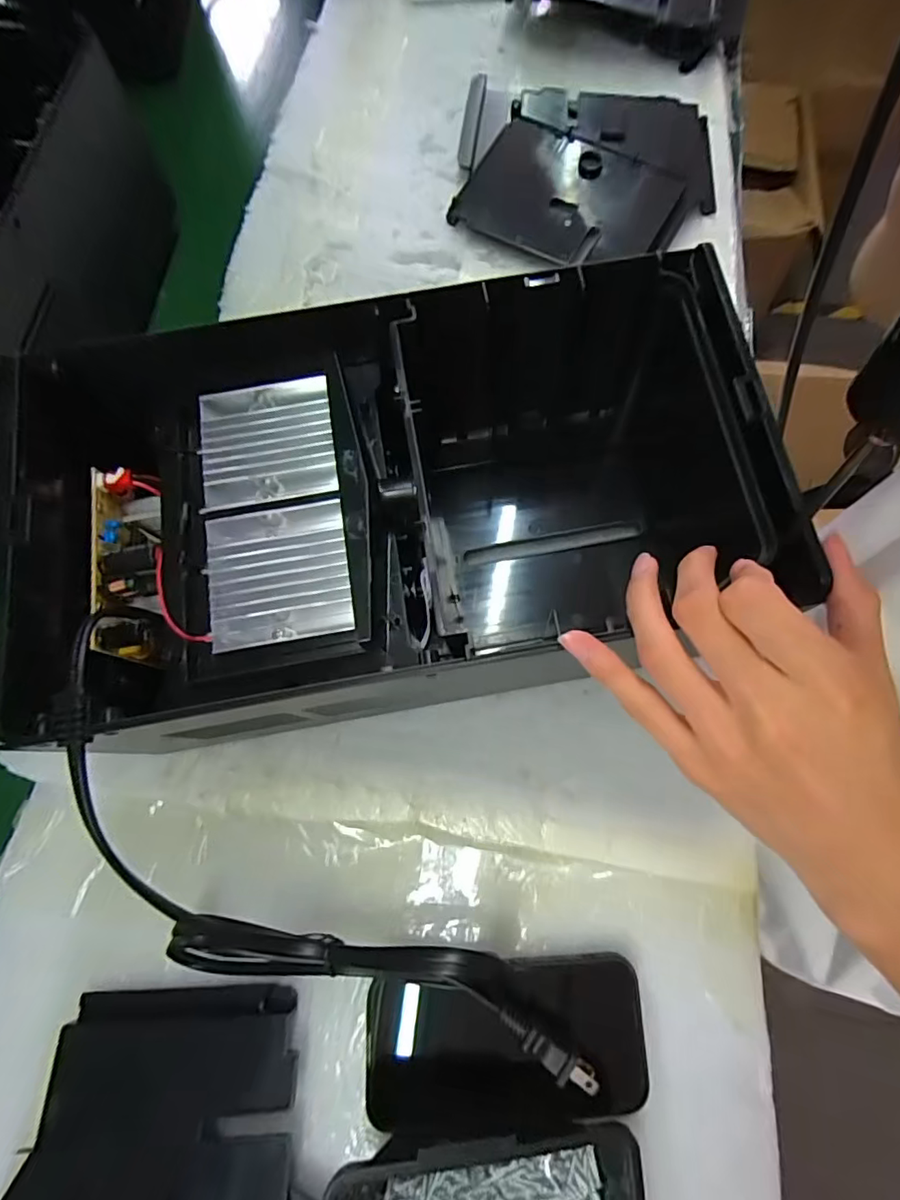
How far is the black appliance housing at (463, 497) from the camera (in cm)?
30.6
